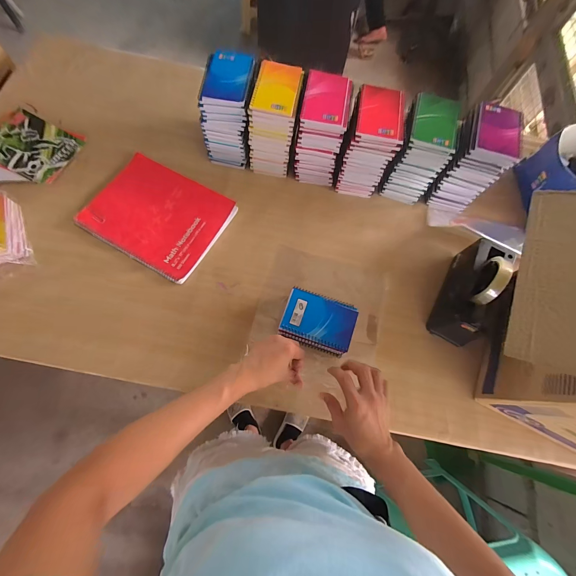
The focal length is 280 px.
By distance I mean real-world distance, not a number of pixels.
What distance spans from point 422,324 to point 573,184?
43.5cm

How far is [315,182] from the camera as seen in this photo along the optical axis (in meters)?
0.703

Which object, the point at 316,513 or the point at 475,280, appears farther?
the point at 475,280

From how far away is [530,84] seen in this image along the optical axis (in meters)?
1.543

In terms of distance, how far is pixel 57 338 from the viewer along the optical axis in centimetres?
56.5

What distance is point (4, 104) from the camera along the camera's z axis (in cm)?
73.1

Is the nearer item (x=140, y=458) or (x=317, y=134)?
(x=140, y=458)

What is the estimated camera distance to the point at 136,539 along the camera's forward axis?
1.226 m

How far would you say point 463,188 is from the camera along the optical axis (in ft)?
2.071

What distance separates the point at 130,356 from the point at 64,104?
2.341ft

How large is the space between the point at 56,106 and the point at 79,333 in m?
0.635

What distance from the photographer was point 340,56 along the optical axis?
194.0cm

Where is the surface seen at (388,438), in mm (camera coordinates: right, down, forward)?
(142, 212, 397)

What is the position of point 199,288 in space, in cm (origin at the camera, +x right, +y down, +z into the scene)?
(-18.4, 0.1, 58.4)

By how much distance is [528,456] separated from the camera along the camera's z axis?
54.0cm

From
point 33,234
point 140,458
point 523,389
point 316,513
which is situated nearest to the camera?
point 316,513

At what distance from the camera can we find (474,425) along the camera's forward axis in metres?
0.550

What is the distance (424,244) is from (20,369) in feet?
5.911

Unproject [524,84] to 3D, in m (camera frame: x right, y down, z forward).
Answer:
(1.322, -1.134, 1.586)

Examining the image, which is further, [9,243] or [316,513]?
[9,243]

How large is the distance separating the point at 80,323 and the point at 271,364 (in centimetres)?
41.6

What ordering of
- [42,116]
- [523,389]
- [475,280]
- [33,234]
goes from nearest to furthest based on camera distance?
1. [523,389]
2. [475,280]
3. [33,234]
4. [42,116]

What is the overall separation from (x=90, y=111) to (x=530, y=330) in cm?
104.5
